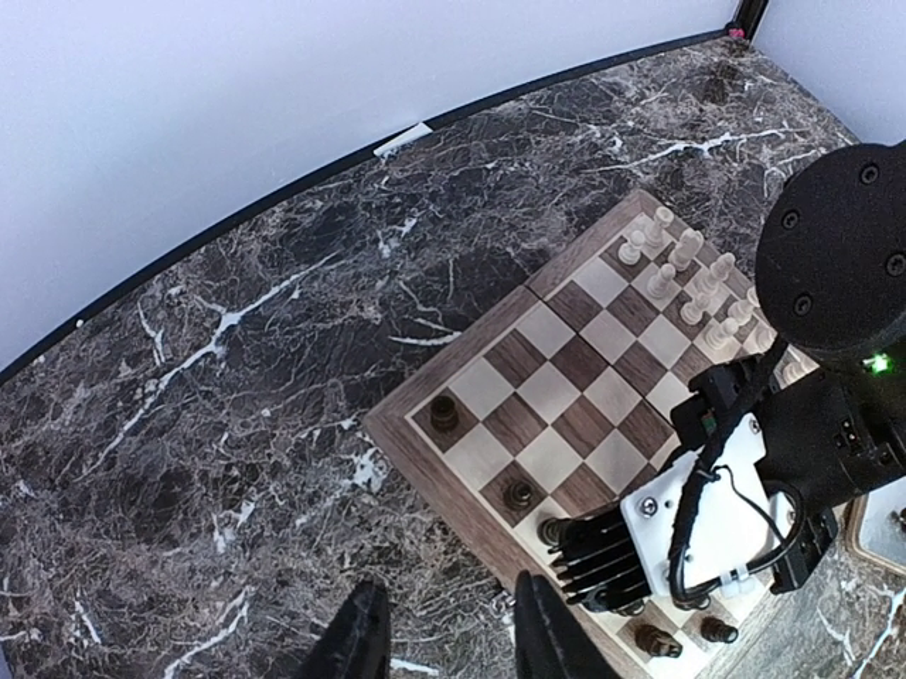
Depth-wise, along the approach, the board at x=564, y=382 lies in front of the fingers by 8.0 inches.
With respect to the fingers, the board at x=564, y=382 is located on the right.
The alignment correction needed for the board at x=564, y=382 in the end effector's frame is 2.9 inches to the right and 2.3 inches down.
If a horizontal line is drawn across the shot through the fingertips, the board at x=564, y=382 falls above it.
